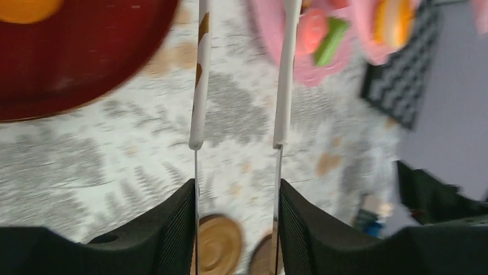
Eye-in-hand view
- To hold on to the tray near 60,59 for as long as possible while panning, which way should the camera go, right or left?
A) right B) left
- B)
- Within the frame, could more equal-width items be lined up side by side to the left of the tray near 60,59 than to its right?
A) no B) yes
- A)
